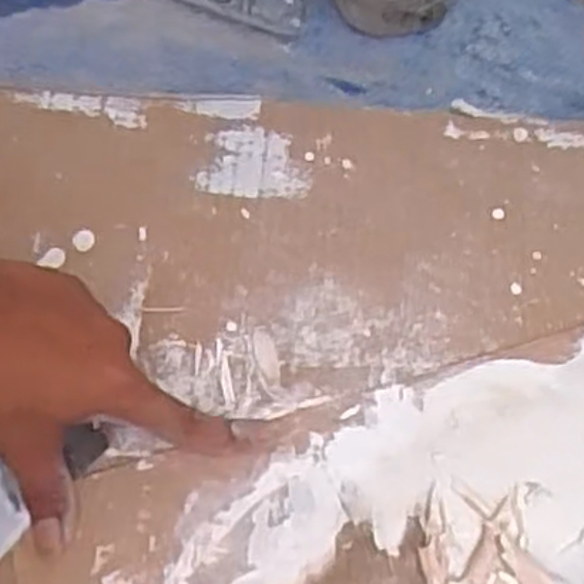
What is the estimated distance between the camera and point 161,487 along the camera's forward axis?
0.48 meters

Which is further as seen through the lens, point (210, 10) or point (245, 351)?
point (210, 10)

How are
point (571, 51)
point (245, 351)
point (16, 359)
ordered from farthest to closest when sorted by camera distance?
1. point (571, 51)
2. point (245, 351)
3. point (16, 359)

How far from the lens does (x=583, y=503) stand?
1.500ft

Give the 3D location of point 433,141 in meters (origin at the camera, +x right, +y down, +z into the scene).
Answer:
(0.082, -0.087, 0.542)

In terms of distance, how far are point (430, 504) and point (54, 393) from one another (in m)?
0.18

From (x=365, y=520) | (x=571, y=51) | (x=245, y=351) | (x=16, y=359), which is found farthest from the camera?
(x=571, y=51)

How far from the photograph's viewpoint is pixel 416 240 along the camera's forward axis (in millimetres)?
524

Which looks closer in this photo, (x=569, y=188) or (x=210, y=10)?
(x=569, y=188)

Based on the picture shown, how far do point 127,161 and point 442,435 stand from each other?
9.23 inches

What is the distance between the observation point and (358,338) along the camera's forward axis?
50.7cm

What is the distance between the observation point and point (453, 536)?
1.486 ft

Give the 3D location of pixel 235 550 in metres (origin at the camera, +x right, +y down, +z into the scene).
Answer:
(-0.026, 0.118, 0.463)

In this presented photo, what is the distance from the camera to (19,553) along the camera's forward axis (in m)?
0.48

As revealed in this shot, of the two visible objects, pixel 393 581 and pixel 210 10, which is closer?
pixel 393 581

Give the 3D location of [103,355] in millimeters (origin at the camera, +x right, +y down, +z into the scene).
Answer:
(-85, 28, 445)

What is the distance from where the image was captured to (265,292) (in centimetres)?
51.9

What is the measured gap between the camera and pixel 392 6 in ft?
1.86

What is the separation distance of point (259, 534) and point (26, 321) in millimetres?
147

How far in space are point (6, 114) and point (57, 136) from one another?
3.4 centimetres

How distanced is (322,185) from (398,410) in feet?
0.45

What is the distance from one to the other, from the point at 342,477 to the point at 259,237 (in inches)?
5.44

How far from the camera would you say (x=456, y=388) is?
0.48 metres
